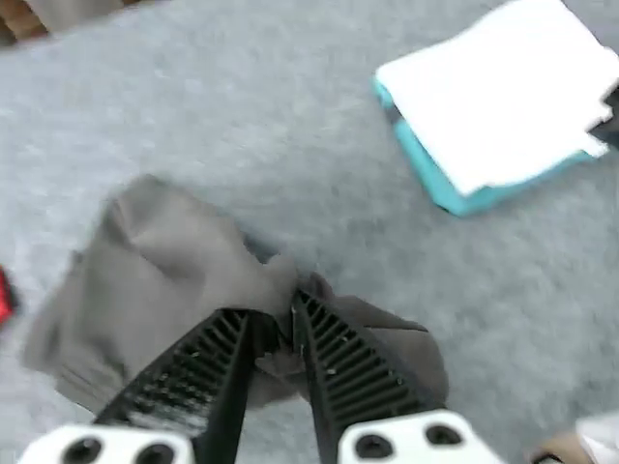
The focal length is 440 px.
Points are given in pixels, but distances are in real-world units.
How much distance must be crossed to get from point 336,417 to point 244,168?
1.091 ft

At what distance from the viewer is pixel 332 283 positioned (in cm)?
35.7

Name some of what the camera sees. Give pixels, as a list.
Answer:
- crumpled dark grey shirt [165, 280]

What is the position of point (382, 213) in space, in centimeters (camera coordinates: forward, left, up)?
(37.5, -7.3, 1.1)

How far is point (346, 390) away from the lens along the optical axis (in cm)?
9.0

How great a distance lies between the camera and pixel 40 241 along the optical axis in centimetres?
38.6

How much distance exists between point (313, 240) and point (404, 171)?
102mm

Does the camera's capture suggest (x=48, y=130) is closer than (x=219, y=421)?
No

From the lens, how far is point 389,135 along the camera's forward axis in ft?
1.314

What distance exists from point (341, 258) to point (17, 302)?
272mm

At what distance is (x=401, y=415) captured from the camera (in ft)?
0.266

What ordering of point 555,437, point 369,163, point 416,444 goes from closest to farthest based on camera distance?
point 416,444
point 555,437
point 369,163

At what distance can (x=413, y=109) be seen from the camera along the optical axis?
1.230ft

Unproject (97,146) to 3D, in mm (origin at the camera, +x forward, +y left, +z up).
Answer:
(418, 189, 76)

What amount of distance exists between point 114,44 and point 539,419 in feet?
1.680

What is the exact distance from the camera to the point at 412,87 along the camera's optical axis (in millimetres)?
382

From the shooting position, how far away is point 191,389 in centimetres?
9.0
